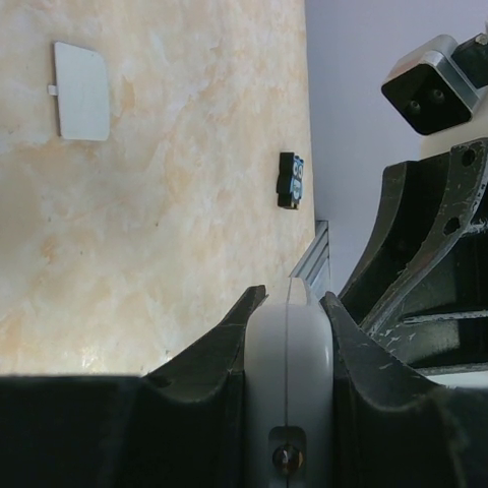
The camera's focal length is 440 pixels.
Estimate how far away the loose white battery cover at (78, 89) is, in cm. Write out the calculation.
Actual span ≈ 5.1 cm
Edge pixels: (78, 47), (78, 139)
Span in the image = 139 - 47 = 92 px
Distance from the camera = focal length × actual span / span in the image = 440 × 5.1 / 92 = 24.4 cm
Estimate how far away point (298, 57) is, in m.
0.61
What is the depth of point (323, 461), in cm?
7.8
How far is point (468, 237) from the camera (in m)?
0.20
